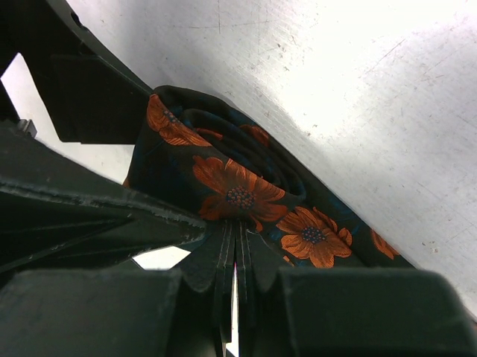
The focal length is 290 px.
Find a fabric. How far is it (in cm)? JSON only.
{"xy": [204, 159], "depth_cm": 12.6}
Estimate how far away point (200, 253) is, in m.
0.10
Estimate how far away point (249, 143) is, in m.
0.15
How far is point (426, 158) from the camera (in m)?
0.13
